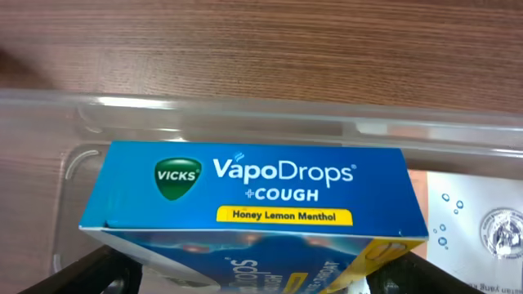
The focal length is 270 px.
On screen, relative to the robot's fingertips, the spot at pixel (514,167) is higher.
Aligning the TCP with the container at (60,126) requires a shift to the left.
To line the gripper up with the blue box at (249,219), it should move 0.002 metres left and 0.031 metres up.
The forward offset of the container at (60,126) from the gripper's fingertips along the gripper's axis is 0.118 metres.
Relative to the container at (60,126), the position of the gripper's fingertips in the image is lower.
